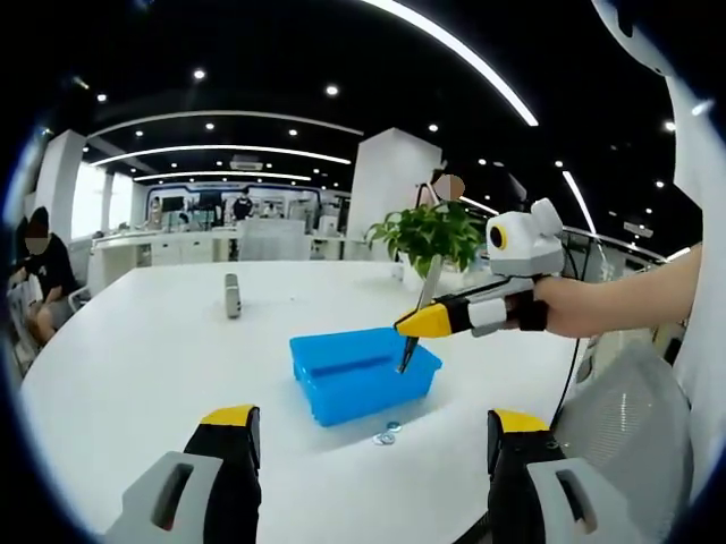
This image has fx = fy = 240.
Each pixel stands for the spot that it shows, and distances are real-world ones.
Please estimate how far point (194, 273) lies from point (305, 460). -> 0.821 m
What's the range from the camera to point (431, 154)? -> 2.978 m
Is point (305, 460) farther from the camera than point (357, 405), or is it the other way around? -> point (357, 405)
Give me the difference in range between point (281, 102) and point (517, 407), the first being farther. -> 2.014 m
